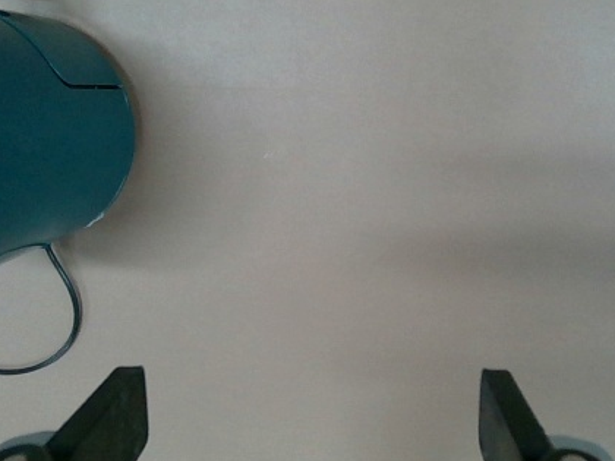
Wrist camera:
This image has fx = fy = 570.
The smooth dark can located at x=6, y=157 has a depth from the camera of 40.0 cm.
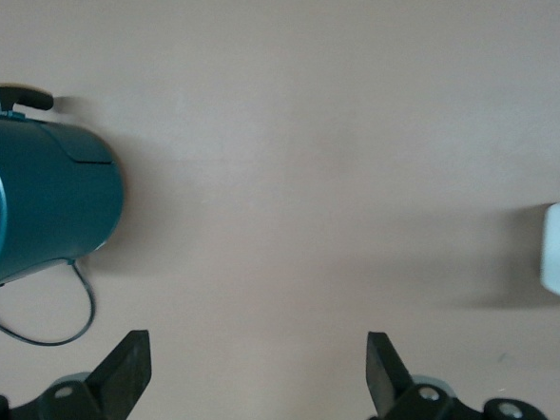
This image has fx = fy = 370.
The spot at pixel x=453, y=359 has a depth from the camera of 62.1 cm.
